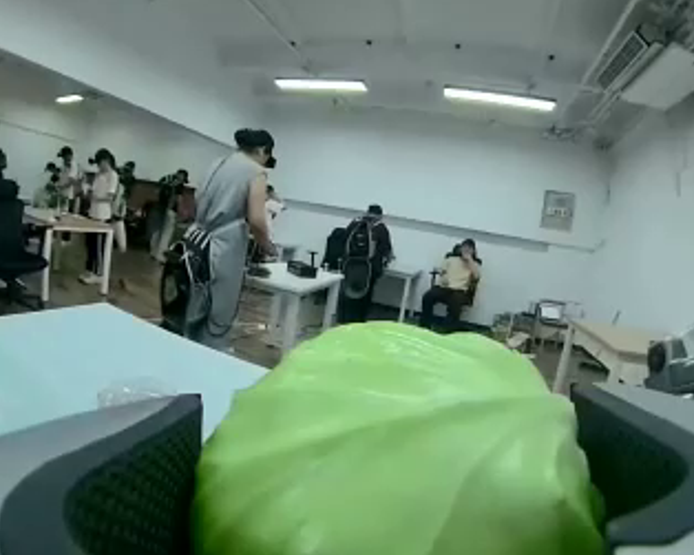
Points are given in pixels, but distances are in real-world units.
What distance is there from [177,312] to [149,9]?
3234mm

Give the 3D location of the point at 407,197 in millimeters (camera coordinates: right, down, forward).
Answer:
(832, -1097, 4445)

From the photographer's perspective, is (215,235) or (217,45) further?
(217,45)

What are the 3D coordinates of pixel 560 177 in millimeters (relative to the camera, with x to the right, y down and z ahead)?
(2910, -1326, 3877)

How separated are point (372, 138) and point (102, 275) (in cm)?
370.5

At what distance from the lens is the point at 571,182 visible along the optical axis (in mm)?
3837

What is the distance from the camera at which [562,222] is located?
393.1 centimetres

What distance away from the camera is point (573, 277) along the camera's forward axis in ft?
12.973

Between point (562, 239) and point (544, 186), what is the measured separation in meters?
0.774

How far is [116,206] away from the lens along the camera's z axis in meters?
3.049

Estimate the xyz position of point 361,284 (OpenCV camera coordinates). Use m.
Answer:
(0.136, 0.066, 3.196)

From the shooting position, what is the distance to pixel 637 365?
1.510 meters

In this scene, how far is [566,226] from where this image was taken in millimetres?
3919

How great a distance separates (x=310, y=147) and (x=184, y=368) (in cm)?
456.1

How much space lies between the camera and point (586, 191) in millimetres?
3787

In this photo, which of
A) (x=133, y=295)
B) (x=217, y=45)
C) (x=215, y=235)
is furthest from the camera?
(x=217, y=45)

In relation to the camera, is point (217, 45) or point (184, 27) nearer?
point (184, 27)

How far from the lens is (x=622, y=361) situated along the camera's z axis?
60.29 inches

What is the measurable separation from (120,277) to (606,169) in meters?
6.018

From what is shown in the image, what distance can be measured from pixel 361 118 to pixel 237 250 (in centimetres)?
367.2

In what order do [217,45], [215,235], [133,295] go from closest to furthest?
[215,235] → [133,295] → [217,45]

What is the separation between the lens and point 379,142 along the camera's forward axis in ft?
14.694

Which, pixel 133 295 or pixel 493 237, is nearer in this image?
pixel 133 295
